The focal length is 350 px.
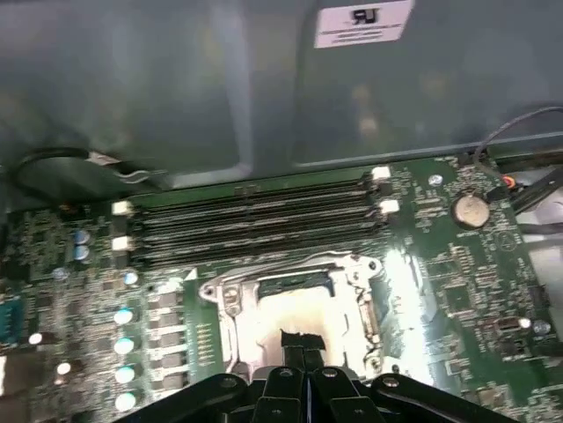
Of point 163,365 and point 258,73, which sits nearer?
point 258,73

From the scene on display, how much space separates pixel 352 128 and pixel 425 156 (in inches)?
2.86

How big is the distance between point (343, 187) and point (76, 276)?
165mm

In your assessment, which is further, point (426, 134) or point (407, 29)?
point (426, 134)

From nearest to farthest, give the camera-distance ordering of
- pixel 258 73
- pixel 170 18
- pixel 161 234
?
pixel 170 18 → pixel 258 73 → pixel 161 234

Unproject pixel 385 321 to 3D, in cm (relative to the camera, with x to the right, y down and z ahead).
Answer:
(5.9, 5.9, 19.5)

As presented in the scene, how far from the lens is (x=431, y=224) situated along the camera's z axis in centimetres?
21.3

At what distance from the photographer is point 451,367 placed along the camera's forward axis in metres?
0.189

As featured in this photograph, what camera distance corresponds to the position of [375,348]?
0.186m

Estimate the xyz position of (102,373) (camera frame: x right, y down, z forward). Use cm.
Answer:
(-9.5, 8.3, 18.4)

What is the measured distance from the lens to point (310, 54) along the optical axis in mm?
125

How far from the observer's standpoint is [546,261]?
0.731 ft

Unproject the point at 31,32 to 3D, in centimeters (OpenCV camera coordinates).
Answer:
(-7.4, -5.5, 10.2)

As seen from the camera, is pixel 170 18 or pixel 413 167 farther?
pixel 413 167

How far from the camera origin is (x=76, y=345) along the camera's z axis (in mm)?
187

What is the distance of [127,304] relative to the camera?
0.195 metres

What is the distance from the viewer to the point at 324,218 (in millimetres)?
208

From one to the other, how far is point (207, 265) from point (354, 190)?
9.9cm

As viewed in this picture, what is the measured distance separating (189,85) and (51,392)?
172 millimetres

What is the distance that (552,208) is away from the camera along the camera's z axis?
236mm

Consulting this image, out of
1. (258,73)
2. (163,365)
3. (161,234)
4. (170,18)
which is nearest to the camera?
(170,18)

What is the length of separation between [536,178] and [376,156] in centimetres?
12.1

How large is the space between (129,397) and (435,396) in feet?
0.484
